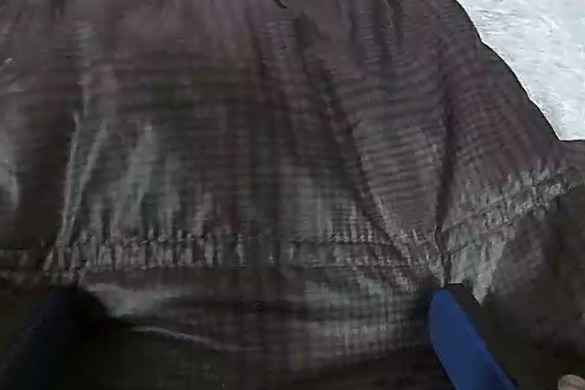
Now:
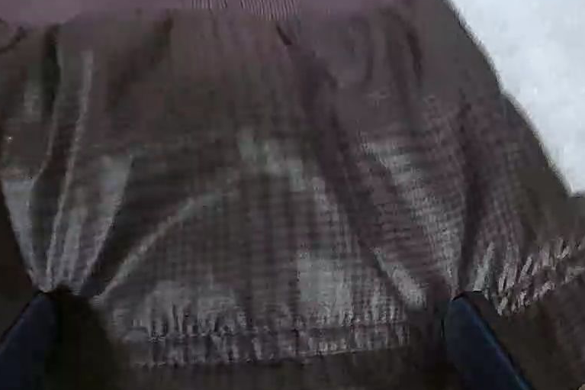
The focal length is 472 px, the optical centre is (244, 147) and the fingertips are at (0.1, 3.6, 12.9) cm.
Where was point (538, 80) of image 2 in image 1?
[534, 45]
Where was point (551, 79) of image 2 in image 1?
[549, 44]
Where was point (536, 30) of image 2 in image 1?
[534, 2]
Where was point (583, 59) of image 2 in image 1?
[584, 29]
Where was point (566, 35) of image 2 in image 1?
[565, 7]
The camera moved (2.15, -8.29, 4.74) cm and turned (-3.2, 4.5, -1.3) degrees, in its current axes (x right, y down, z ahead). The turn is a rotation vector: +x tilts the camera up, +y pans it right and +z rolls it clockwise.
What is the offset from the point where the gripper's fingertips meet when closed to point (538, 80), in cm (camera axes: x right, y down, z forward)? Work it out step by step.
Same point in image 1: (534, 45)
Lens distortion: too large to triangulate
Depth ≈ 20.7 cm
Right of the camera ≈ 15.2 cm
Down from the camera ≈ -3.5 cm
Offset = (right, down, depth) − fingertips = (15.2, -3.5, 20.7) − (0.1, 3.6, 12.9) = (15.1, -7.1, 7.8) cm
Between the fingers? no
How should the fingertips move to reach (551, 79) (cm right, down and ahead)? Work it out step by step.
Same point in image 1: (549, 44)
Lens distortion: too large to triangulate
Depth ≈ 20.9 cm
Right of the camera ≈ 16.3 cm
Down from the camera ≈ -3.6 cm
Offset = (right, down, depth) − fingertips = (16.3, -3.6, 20.9) − (0.1, 3.6, 12.9) = (16.2, -7.2, 8.0) cm
Between the fingers? no
